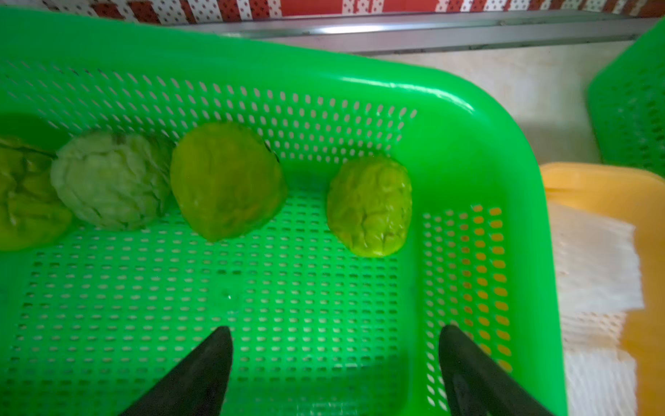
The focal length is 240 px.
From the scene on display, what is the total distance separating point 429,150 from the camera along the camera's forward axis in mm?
166

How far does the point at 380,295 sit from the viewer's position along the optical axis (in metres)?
0.20

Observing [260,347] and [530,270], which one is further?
[260,347]

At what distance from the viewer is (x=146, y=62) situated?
0.396 feet

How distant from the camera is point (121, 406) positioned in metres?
0.17

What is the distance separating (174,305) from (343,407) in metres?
0.15

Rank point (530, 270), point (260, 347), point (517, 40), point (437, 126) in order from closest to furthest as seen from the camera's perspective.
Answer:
point (530, 270) < point (437, 126) < point (260, 347) < point (517, 40)

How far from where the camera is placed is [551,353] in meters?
0.12

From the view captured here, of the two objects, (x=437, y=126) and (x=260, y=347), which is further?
(x=260, y=347)

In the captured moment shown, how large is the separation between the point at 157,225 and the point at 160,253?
20 millimetres

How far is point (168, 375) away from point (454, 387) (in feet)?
0.30

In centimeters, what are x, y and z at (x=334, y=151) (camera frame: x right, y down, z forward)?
(0.2, -4.0, 18.0)

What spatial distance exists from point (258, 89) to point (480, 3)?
1.046ft

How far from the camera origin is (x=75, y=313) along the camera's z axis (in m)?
0.18

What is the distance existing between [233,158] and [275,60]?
0.05 metres

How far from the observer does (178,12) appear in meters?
0.24

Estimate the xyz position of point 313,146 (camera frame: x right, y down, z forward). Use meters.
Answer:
(-0.013, -0.042, 0.177)

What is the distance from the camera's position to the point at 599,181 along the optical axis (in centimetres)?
18.5

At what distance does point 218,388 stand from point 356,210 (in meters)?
0.10

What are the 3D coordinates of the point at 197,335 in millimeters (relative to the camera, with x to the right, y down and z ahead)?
(-100, 89, 185)

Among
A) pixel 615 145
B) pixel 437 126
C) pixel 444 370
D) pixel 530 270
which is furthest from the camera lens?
pixel 615 145

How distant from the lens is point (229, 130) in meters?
0.14

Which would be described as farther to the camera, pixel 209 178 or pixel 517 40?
pixel 517 40
